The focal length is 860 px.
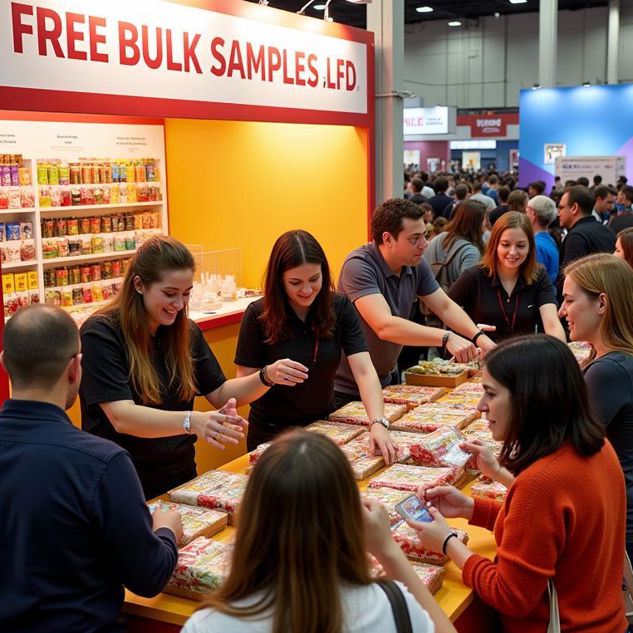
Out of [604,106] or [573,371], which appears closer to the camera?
[573,371]

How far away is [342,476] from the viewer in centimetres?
137

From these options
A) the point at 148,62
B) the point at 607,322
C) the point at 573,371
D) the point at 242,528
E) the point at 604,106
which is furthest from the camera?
the point at 604,106

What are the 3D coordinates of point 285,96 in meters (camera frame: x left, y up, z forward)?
(0.21, 1.48, 5.79)

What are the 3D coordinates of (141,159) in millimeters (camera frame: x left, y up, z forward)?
(1313, 1177, 6501)

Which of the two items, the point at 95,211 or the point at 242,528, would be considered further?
the point at 95,211

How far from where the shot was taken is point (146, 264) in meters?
2.83

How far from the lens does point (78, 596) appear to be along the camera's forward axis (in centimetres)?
180

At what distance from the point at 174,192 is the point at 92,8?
2.51 m

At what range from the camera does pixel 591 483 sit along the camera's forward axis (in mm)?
1932

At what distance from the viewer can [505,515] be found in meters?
2.05

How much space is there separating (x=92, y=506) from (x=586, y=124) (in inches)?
625

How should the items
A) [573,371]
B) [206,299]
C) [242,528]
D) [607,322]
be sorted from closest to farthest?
[242,528], [573,371], [607,322], [206,299]

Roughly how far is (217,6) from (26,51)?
5.24 ft

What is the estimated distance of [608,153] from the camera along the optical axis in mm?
16035

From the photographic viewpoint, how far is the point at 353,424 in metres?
3.44

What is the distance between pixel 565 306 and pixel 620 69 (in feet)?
77.9

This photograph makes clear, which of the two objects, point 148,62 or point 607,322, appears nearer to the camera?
point 607,322

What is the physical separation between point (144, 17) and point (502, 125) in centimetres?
2213

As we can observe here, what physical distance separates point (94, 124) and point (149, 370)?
371 centimetres

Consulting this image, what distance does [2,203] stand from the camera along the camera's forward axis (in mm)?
5270

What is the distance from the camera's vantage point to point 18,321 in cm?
188

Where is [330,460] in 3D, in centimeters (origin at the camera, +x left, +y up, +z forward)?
(-2, -23, 137)
